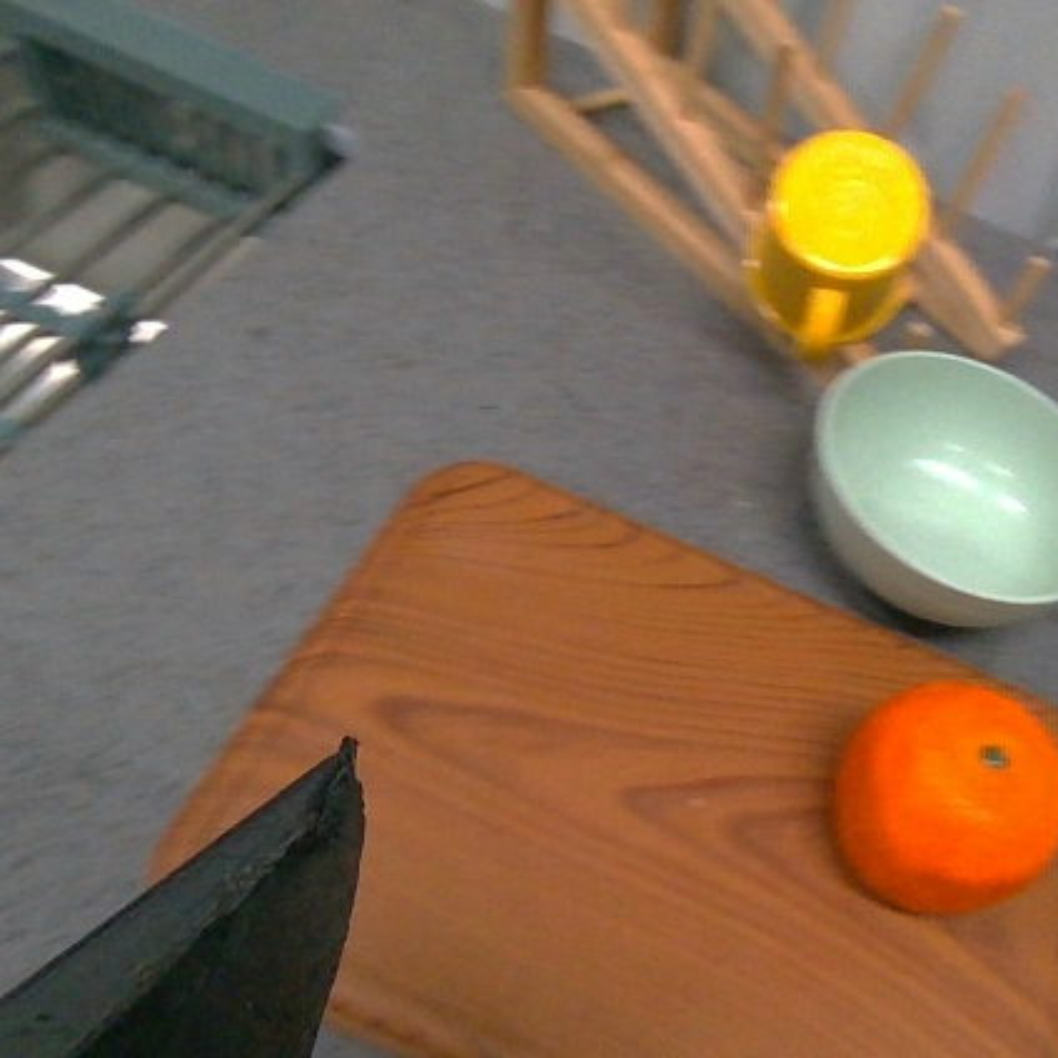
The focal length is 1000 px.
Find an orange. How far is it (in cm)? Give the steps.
Location: (951, 794)
Endpoints: (954, 679), (954, 914)
Size in pixels = 914 - 679 = 235 px
Real size ≈ 7.6 cm
Depth = focal length * real size / size in pixels = 1000 * 7.6 / 235 = 32.3 cm
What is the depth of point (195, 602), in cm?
36.3
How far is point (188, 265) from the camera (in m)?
0.522
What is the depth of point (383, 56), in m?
0.608
